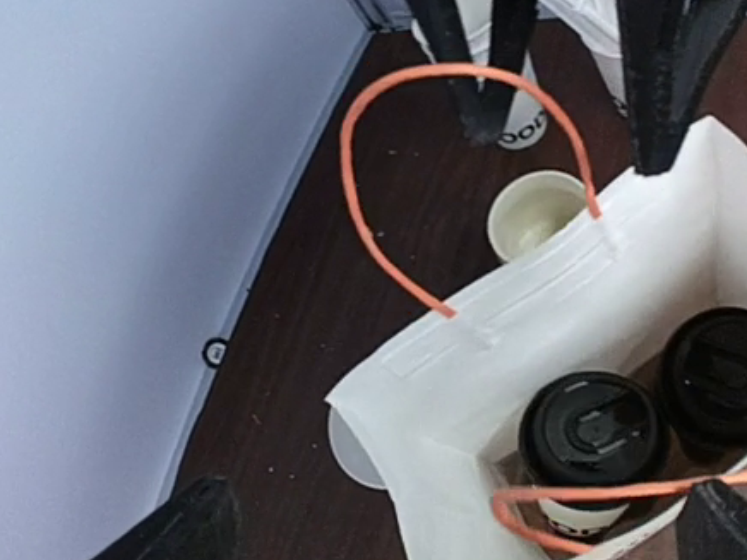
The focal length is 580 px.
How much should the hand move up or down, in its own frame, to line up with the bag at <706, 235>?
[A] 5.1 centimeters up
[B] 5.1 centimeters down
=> B
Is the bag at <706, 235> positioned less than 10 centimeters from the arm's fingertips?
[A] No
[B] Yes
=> A
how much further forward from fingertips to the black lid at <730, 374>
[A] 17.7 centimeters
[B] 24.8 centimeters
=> A
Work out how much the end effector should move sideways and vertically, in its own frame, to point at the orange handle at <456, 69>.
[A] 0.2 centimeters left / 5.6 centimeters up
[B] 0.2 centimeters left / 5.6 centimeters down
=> A
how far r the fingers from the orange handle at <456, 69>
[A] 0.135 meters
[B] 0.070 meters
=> A
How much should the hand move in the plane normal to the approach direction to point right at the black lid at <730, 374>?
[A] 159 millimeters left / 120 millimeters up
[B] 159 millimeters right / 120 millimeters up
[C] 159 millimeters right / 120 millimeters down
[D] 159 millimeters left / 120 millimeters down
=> C
